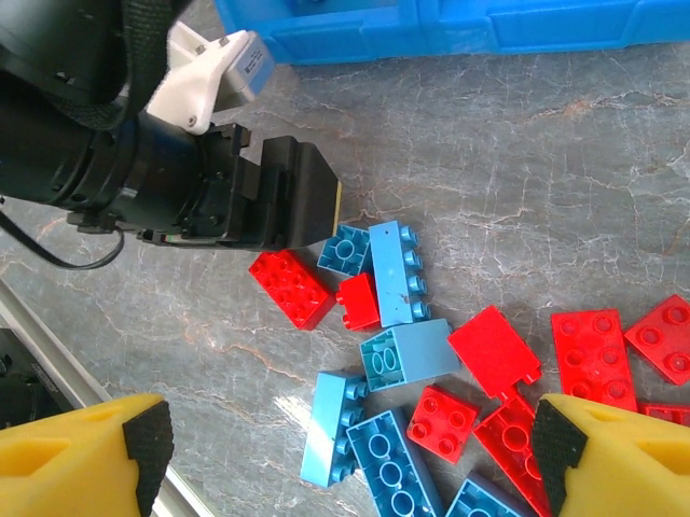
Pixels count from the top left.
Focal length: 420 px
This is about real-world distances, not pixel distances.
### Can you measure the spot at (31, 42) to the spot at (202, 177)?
3.6 inches

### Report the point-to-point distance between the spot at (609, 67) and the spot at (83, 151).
11.5 inches

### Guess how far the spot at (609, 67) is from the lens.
10.1 inches

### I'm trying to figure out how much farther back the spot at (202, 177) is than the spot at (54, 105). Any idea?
2.3 inches

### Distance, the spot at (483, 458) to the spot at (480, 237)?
5.1 inches

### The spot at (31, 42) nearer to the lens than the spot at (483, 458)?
yes

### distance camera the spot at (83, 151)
6.5 inches

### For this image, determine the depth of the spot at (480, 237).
10.5 inches

